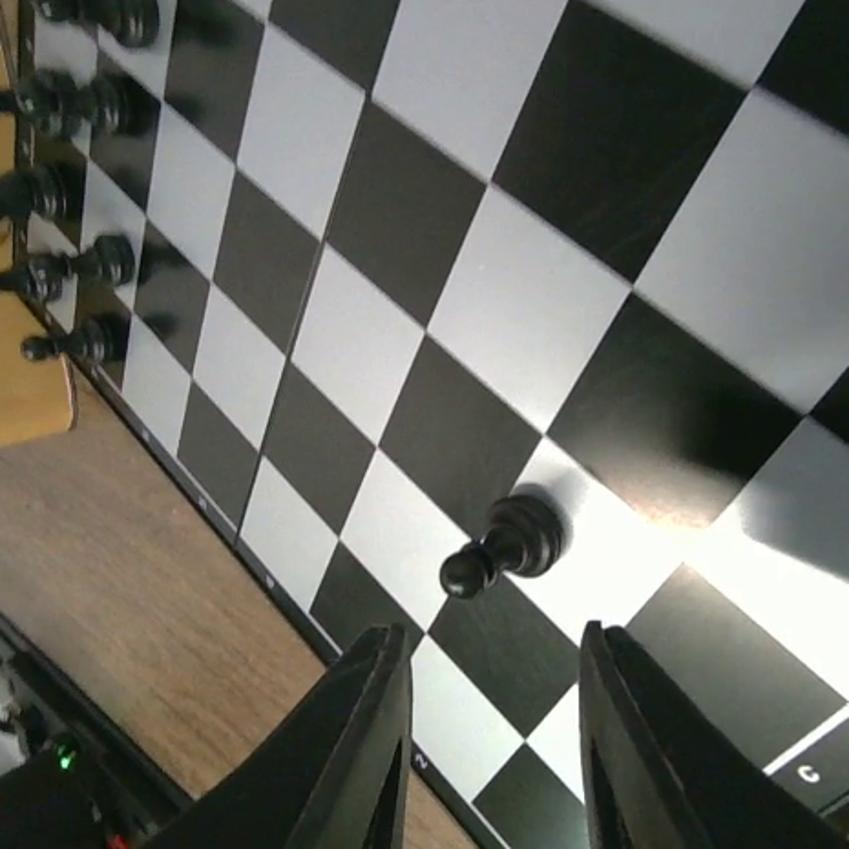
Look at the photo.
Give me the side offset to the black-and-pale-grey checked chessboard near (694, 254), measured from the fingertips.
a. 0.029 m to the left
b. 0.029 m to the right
b
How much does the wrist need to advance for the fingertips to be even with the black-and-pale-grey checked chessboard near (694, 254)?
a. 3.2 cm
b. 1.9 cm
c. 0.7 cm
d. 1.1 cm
a
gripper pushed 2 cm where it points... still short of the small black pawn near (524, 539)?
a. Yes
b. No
a
